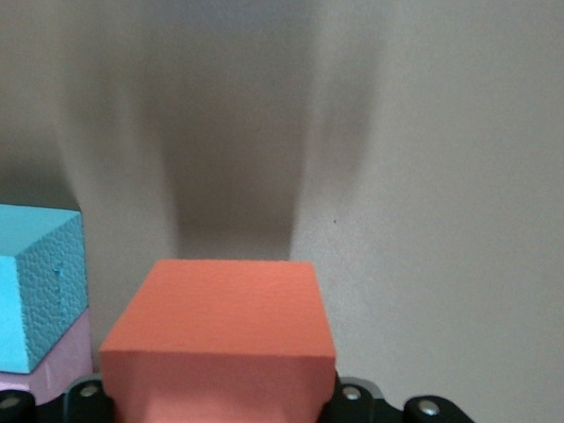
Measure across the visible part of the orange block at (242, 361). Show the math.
Actual size ≈ 5.8 cm
Opposite edges: (101, 361), (334, 361)
Size in the image = 334 - 101 = 233 px
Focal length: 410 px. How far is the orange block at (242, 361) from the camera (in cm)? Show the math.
Depth = focal length * actual size / size in the image = 410 * 5.8 / 233 = 10.2 cm
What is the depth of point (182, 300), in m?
0.125
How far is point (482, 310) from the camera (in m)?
0.223
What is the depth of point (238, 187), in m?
0.209
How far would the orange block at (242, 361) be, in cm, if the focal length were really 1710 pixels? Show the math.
Depth = focal length * actual size / size in the image = 1710 * 5.8 / 233 = 42.6 cm
